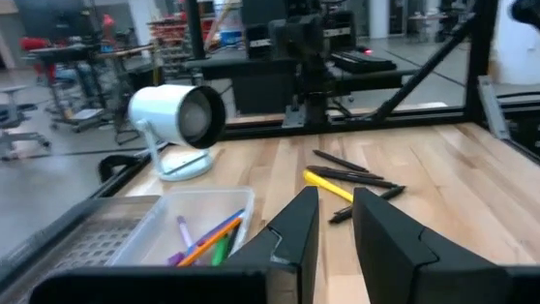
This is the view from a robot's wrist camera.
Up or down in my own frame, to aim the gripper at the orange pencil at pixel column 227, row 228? down
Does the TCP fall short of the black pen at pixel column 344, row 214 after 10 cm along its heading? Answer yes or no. yes
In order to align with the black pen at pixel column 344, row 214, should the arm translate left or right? right
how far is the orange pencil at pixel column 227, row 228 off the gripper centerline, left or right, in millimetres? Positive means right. -109
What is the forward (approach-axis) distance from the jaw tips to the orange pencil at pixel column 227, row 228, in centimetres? 23.5
